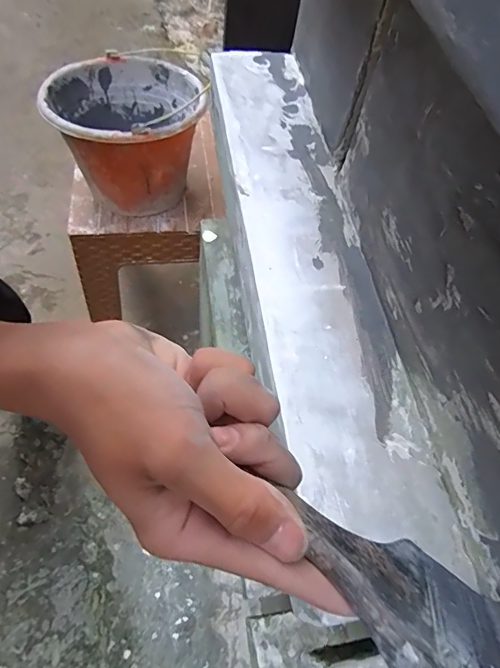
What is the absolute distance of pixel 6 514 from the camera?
979mm

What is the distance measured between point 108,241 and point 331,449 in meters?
0.71

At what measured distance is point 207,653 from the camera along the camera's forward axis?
2.747 ft

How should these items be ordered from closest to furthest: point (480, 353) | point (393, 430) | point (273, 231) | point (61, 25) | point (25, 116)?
point (480, 353) < point (393, 430) < point (273, 231) < point (25, 116) < point (61, 25)

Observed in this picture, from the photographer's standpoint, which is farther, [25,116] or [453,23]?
[25,116]

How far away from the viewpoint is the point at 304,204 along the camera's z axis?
0.37 metres

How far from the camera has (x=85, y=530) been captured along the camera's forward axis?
3.152ft

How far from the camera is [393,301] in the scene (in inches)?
11.83

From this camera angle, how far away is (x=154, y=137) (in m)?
0.70

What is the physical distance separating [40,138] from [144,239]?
1081 mm

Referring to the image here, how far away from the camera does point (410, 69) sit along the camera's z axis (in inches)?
10.31

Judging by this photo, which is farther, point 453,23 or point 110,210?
point 110,210

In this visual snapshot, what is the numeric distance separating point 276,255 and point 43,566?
92.5cm

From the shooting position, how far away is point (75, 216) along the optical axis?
2.783ft

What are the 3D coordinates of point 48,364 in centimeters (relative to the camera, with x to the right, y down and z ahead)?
(-7.7, 1.2, 16.5)

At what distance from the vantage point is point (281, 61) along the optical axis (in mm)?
472

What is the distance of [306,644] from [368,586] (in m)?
0.36

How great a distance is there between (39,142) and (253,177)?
1.55m

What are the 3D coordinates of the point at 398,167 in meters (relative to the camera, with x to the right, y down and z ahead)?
(0.096, -0.108, 0.281)

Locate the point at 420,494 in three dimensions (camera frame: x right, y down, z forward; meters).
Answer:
(0.098, 0.092, 0.251)

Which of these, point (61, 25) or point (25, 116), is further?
point (61, 25)

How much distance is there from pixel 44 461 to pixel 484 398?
1040 mm

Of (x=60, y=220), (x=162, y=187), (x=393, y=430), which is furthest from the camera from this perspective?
(x=60, y=220)
